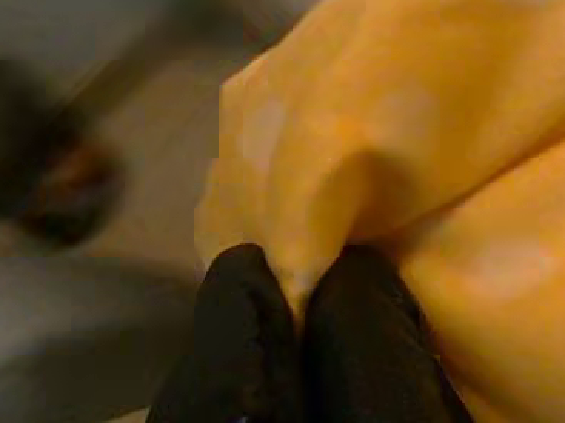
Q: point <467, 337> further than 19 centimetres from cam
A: No
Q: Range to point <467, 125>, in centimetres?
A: 8 centimetres
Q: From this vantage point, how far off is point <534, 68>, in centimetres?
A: 7 centimetres
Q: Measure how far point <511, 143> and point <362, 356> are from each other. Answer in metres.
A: 0.03 metres
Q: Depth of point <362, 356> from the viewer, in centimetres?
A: 7 centimetres
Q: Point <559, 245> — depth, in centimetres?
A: 7 centimetres
